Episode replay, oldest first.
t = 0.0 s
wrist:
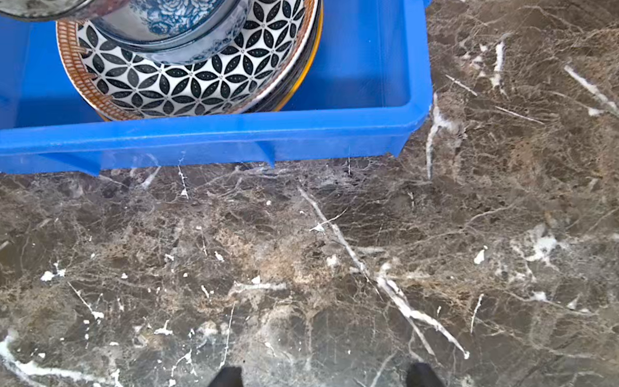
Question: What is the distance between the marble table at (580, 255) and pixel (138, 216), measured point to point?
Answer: about 35.0cm

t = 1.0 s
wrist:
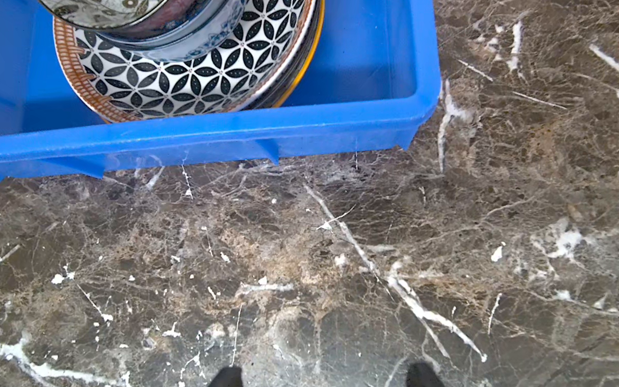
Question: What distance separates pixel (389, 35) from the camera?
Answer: about 27.1cm

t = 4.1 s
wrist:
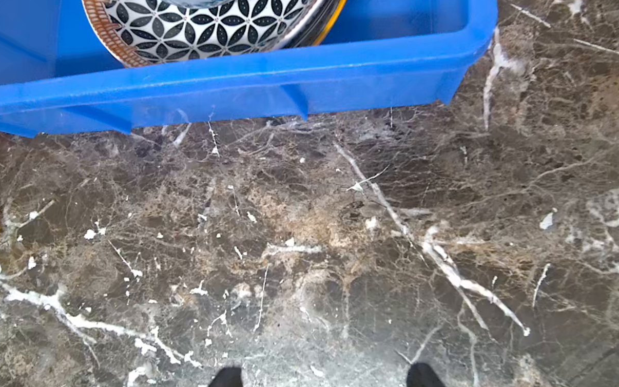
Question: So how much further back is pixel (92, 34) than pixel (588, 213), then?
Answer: about 10.7cm

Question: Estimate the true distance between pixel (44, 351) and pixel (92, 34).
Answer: about 26.0cm

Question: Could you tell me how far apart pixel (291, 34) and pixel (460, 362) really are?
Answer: about 22.0cm

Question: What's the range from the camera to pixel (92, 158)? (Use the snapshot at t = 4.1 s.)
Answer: about 31.1cm

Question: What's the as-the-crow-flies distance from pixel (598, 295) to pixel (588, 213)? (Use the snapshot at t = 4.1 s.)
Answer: about 4.7cm

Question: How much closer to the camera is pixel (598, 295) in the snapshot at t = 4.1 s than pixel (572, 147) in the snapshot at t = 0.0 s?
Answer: 5.8cm

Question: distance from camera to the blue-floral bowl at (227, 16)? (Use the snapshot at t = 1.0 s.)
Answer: about 21.8cm

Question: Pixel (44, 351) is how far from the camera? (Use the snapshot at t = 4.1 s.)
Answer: about 30.3cm

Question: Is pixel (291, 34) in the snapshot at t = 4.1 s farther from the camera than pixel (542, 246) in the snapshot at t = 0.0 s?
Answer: no

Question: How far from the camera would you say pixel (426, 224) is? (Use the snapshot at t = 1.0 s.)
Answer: about 25.3cm

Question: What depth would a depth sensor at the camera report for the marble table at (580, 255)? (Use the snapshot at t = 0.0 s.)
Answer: about 24.8cm

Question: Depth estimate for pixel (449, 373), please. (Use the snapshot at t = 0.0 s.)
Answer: about 24.7cm

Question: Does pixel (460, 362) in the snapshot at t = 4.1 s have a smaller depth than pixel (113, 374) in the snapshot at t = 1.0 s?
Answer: yes

